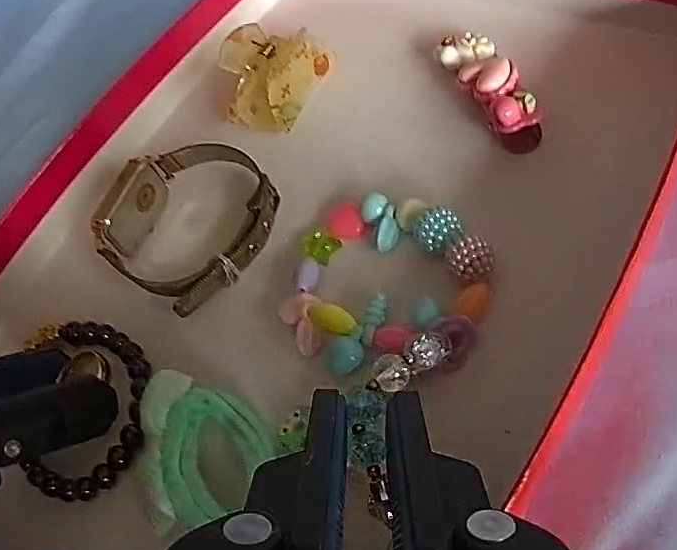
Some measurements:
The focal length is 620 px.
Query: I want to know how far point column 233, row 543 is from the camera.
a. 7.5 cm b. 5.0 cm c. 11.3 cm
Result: a
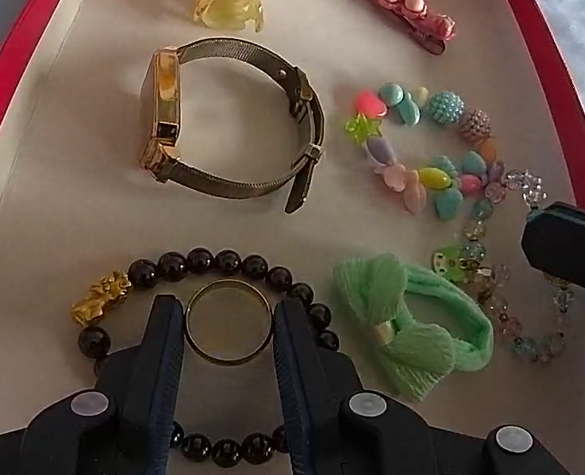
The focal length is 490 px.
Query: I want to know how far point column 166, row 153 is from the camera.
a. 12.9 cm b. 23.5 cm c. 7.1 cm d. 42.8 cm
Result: a
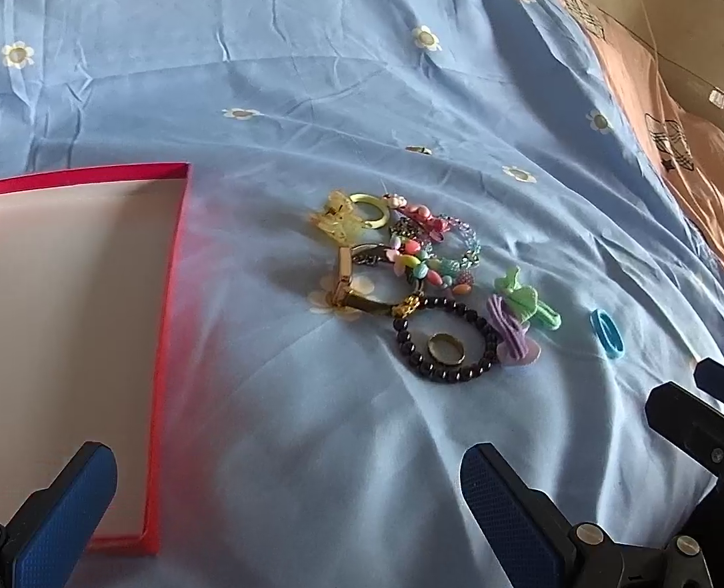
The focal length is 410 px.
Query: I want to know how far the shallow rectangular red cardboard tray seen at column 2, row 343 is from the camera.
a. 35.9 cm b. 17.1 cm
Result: b
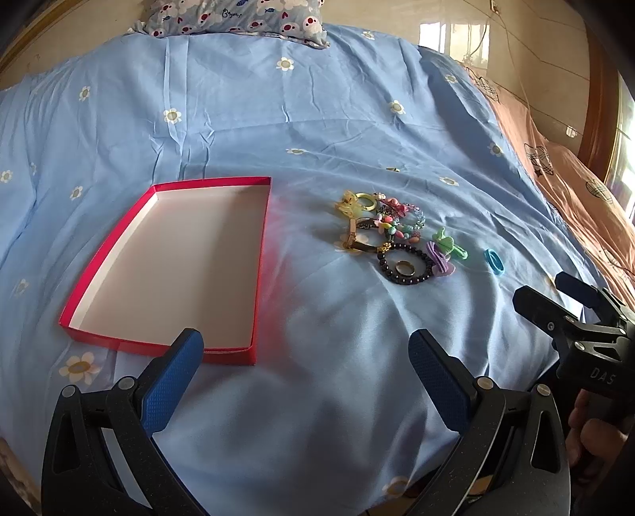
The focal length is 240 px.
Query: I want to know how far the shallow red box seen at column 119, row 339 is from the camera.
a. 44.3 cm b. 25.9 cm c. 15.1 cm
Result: c
